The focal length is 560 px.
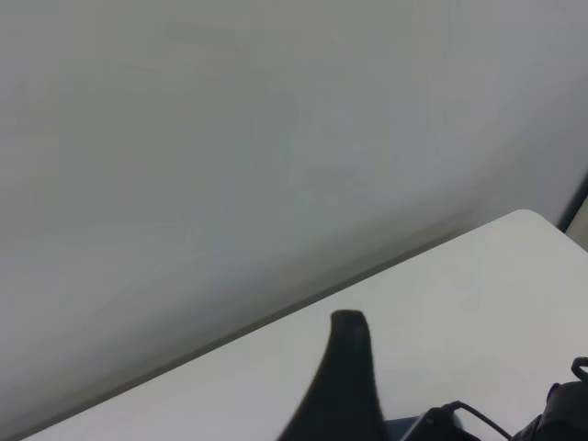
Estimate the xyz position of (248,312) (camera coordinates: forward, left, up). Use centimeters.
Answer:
(86.6, 8.0, -13.2)

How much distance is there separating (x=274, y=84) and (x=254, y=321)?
432 mm

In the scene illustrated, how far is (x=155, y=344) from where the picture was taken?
78.4cm

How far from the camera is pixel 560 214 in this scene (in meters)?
1.360

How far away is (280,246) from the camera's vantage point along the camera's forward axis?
79.2cm

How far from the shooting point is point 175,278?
2.329ft

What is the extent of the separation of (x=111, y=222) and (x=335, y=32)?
0.304 meters

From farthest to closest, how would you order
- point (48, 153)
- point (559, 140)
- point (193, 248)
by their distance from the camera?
point (559, 140)
point (193, 248)
point (48, 153)

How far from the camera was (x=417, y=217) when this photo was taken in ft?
3.154

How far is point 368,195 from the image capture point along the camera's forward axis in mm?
828

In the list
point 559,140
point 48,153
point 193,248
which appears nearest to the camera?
point 48,153

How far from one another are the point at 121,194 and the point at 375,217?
1.417 ft

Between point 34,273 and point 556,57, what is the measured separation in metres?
0.776

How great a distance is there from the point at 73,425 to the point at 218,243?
27.0cm

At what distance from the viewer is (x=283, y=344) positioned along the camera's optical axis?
761 mm

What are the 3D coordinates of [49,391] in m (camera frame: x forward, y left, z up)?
(0.723, 0.319, -0.210)

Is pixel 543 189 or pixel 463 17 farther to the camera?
pixel 543 189

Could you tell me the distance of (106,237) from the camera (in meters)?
0.598

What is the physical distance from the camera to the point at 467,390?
72.8 cm

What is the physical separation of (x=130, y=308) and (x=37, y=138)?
28.5cm

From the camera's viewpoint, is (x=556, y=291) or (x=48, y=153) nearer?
(x=48, y=153)

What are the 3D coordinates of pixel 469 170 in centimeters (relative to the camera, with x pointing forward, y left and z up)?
(94.9, -28.3, 9.6)
